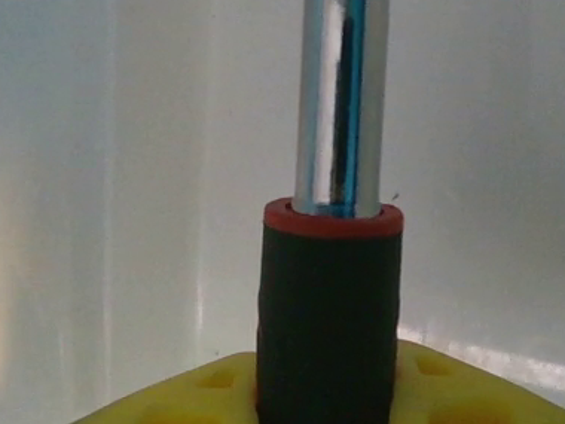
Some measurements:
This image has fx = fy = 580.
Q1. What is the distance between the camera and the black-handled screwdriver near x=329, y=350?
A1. I'd say 6.7 cm.

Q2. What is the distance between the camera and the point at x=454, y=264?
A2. I'd say 12.5 cm.

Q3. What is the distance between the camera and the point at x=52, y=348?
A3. I'd say 21.3 cm.

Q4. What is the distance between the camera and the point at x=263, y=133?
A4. I'd say 14.4 cm.

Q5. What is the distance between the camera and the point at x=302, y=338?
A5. I'd say 6.8 cm.

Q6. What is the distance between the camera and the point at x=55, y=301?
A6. I'd say 20.6 cm.

